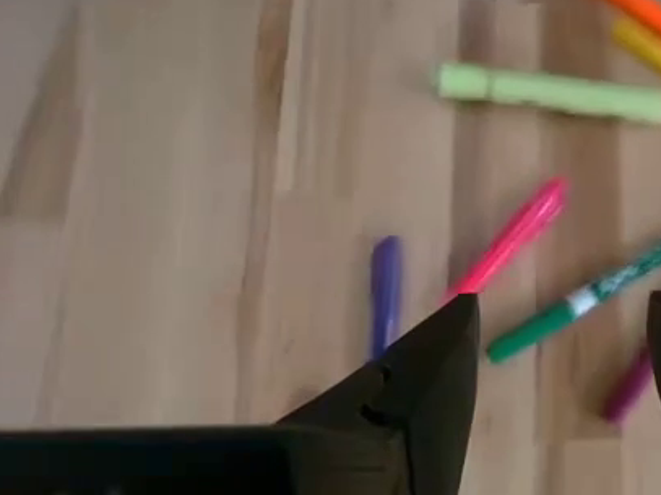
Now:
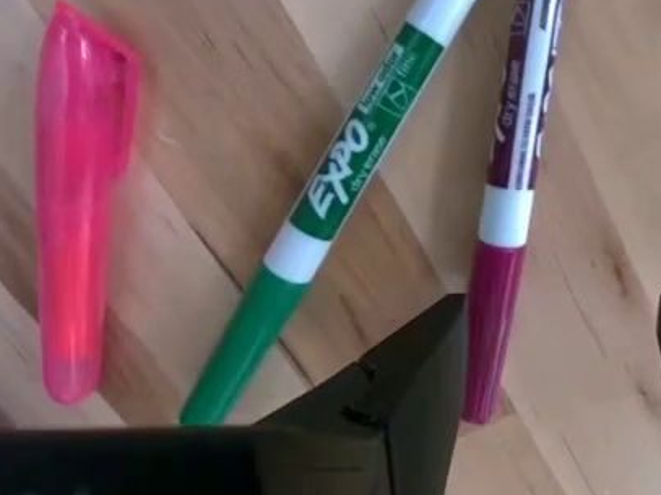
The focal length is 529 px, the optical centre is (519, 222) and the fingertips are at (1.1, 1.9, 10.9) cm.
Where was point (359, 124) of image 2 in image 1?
[633, 267]
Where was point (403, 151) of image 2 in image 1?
[646, 281]
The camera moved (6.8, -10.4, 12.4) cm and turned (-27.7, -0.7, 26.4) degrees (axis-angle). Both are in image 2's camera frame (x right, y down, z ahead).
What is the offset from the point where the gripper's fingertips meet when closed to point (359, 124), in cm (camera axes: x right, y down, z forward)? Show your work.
Match in image 1: (633, 267)
Lens distortion: small
With the camera's turn undone = (633, 267) rotated by (27.7, 0.7, -26.4) degrees = (598, -58)
Disparity in x = 598 - 359 = 239 px
Pixels from centre = 598 - 519 = 79 px
Depth = (focal length × move right - pixels from centre × move ahead) / disparity = (529 × 6.8 - 79 × 12.4) / 239 = (3597.2 - 979.6) / 239 = 2617.6 / 239 = 11.0 cm
Right of the camera = (x - centre x) × depth / focal length = (359 - 519) × 11.0 / 529 = -3.3 cm
Down from the camera = (y - centre y) × depth / focal length = (124 - 222) × 11.0 / 529 = -2.0 cm
Offset = (right, down, depth) - fingertips = (-3.3, -2.0, 11.0) - (1.1, 1.9, 10.9) = (-4.4, -3.9, 0.1) cm
Between the fingers? no
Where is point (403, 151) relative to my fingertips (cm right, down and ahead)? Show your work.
Match in image 1: (646, 281)
Lens distortion: small
With the camera's turn undone = (646, 281) rotated by (27.7, 0.7, -26.4) degrees = (617, -49)
Disparity in x = 617 - 403 = 214 px
Pixels from centre = 617 - 519 = 98 px
Depth = (focal length × move right - pixels from centre × move ahead) / disparity = (529 × 6.8 - 98 × 12.4) / 214 = (3597.2 - 1215.2) / 214 = 2382 / 214 = 11.1 cm
Right of the camera = (x - centre x) × depth / focal length = (403 - 519) × 11.1 / 529 = -2.4 cm
Down from the camera = (y - centre y) × depth / focal length = (151 - 222) × 11.1 / 529 = -1.5 cm
Offset = (right, down, depth) - fingertips = (-2.4, -1.5, 11.1) - (1.1, 1.9, 10.9) = (-3.5, -3.4, 0.2) cm
Between the fingers? no
